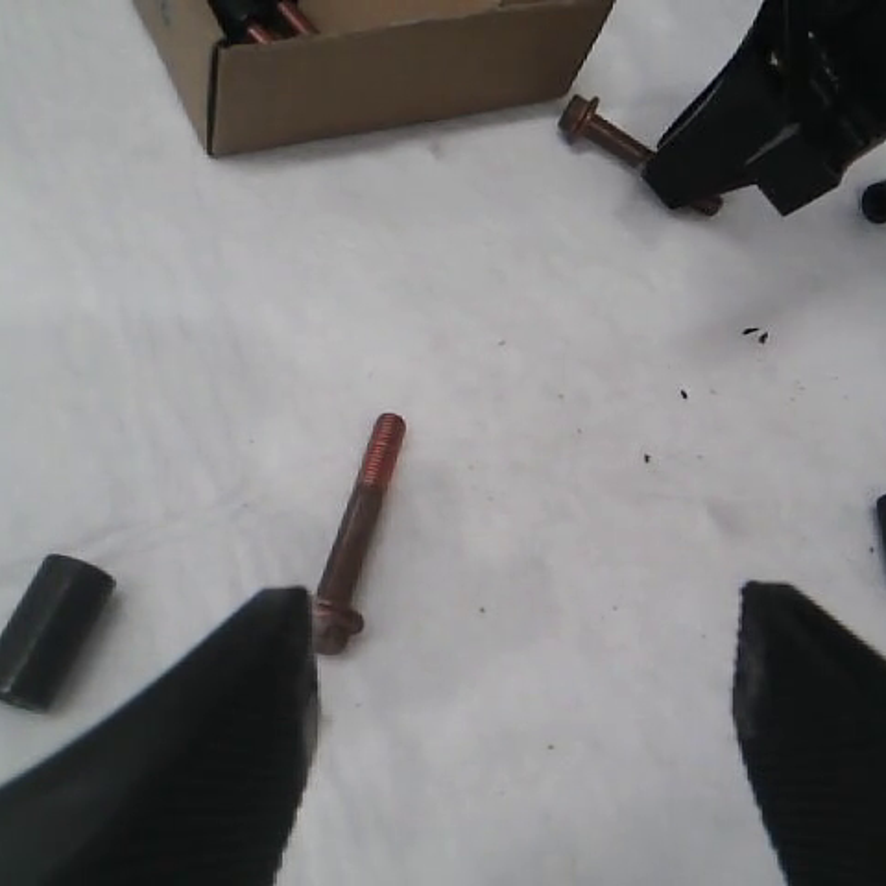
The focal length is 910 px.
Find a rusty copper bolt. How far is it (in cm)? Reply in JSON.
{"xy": [338, 622], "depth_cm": 24.0}
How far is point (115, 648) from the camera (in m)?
0.233
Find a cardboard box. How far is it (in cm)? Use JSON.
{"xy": [388, 63], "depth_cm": 30.5}
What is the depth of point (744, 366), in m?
0.347
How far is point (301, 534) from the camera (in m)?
0.262
